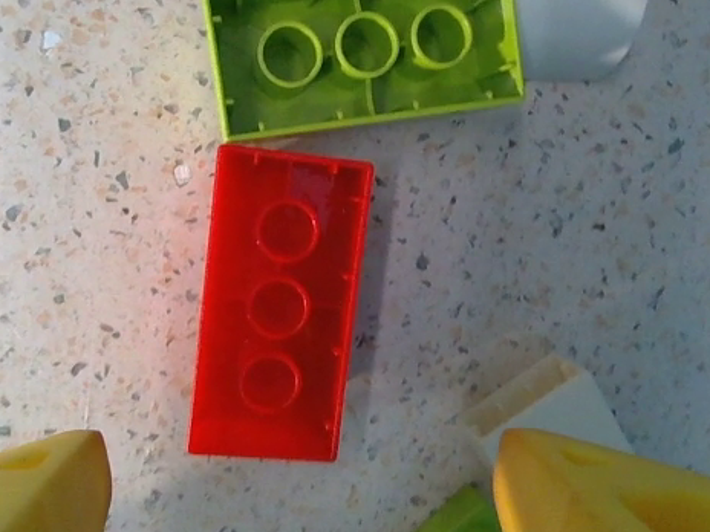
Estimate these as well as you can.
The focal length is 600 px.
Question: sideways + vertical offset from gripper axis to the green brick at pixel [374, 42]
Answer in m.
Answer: The alignment correction needed for the green brick at pixel [374, 42] in the gripper frame is 0.015 meters to the right and 0.054 meters up.

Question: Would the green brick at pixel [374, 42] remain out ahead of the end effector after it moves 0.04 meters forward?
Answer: Yes.

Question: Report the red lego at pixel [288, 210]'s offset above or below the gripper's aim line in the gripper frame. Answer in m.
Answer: The gripper's vertical error to the red lego at pixel [288, 210], expressed in its own frame, is 0.023 meters up.

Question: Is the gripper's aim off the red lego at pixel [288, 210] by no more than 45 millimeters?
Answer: Yes.

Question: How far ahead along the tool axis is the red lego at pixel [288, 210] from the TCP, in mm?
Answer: Close to 45 millimeters.

